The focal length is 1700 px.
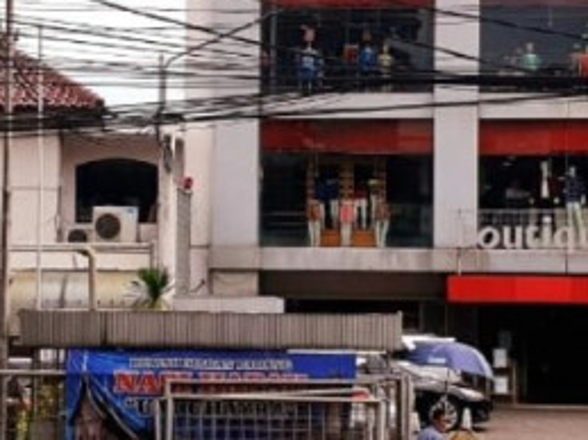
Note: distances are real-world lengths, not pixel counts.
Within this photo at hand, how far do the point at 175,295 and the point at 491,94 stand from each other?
1015 cm

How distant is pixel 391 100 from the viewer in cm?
3794

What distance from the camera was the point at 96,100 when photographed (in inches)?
1359

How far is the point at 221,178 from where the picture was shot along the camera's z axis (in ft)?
126

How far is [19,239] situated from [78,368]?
17748mm

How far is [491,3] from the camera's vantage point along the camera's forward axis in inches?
1495

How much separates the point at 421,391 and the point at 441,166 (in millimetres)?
11874

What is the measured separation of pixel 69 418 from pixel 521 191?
941 inches

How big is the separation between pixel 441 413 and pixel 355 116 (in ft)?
65.3

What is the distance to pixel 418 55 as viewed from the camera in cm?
3825

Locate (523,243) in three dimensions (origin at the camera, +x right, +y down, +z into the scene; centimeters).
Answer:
(510, 53, 3813)

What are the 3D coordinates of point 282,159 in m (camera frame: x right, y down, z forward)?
(-0.26, -1.37, 38.74)

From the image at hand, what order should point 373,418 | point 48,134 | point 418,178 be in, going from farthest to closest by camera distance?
1. point 418,178
2. point 48,134
3. point 373,418

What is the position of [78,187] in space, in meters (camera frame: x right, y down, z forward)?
(-4.27, -0.65, 33.57)

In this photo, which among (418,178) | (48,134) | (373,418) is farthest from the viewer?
(418,178)

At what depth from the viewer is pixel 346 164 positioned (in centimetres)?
3884

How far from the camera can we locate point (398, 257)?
38.3 metres

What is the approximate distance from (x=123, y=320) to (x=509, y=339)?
2429 cm

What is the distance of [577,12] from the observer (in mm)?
37842

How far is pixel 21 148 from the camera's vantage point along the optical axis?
3327cm

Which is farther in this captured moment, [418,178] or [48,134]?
[418,178]

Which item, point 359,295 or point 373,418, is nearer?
point 373,418

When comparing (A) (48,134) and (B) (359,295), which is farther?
(B) (359,295)
